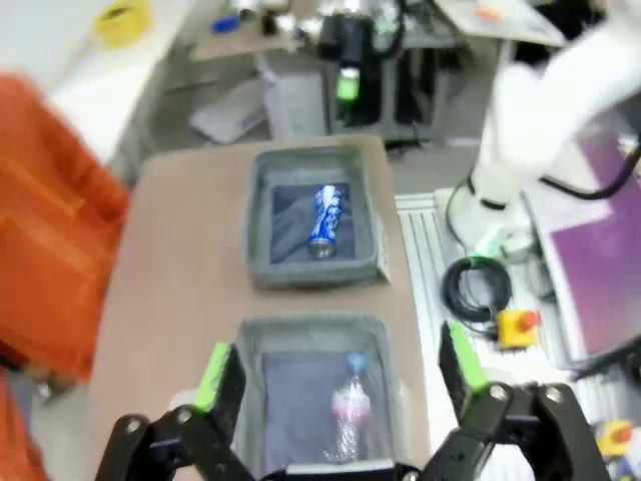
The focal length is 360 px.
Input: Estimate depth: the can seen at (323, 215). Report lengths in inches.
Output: About 26.1in
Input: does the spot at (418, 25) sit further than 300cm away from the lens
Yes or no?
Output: No
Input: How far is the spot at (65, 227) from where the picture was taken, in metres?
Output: About 0.545m
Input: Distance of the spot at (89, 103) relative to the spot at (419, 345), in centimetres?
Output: About 130.8cm
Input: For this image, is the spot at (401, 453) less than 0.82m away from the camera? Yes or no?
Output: Yes
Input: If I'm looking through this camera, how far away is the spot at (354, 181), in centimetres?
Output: About 74.8cm
